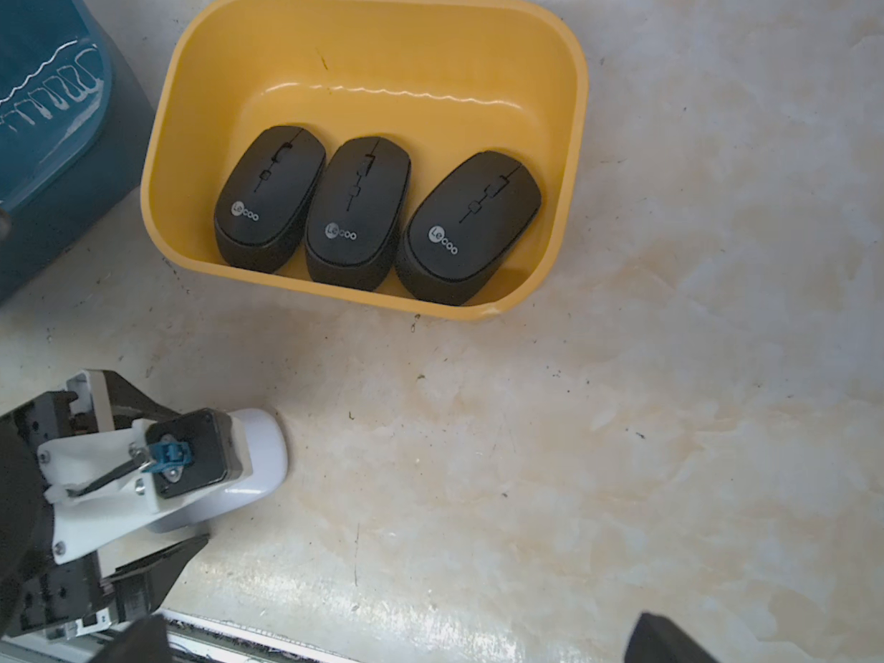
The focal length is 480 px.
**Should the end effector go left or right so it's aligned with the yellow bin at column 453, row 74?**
right

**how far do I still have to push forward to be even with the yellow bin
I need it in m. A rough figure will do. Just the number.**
0.28

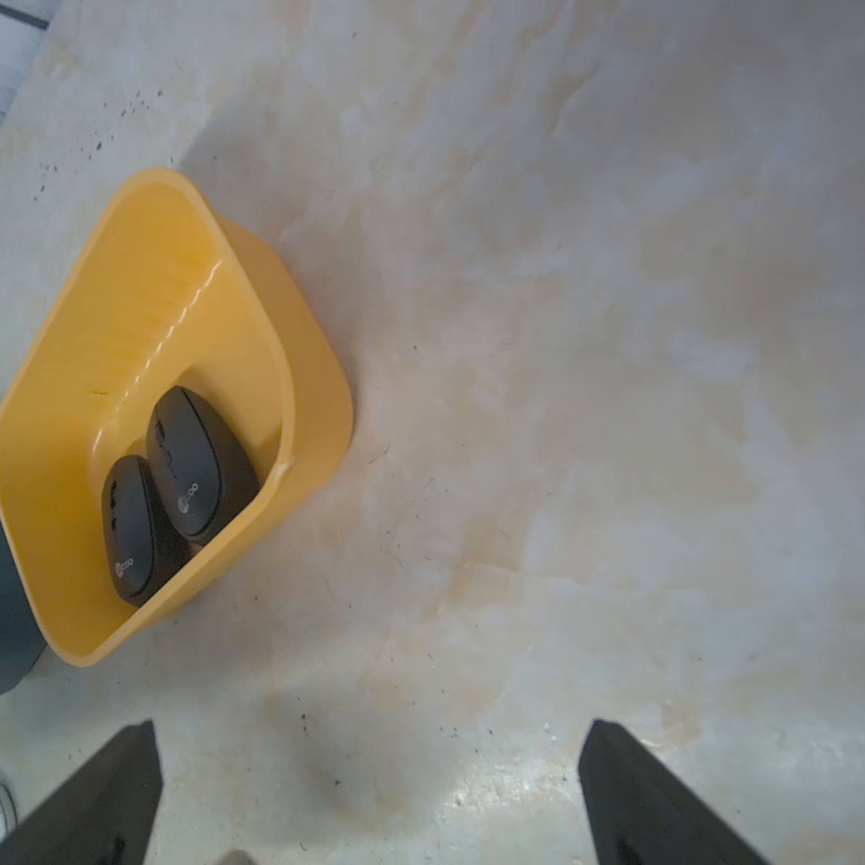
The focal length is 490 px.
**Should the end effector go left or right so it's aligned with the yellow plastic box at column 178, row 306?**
left

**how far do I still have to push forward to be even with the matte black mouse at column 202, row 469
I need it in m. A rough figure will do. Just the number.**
0.16

